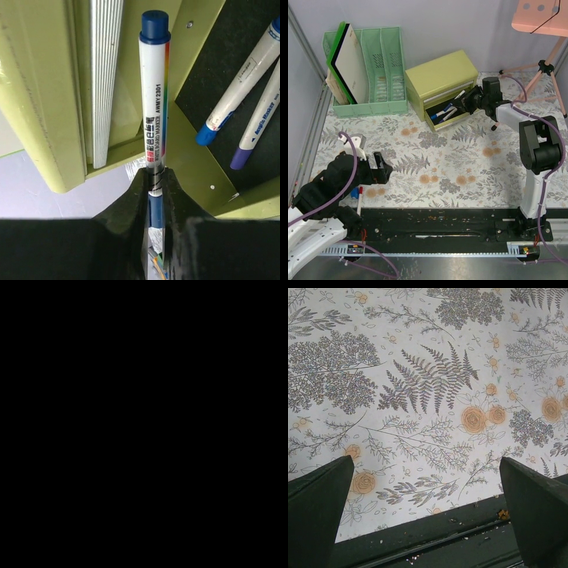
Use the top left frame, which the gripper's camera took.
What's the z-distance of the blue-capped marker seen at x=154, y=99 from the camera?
Approximately 98 mm.
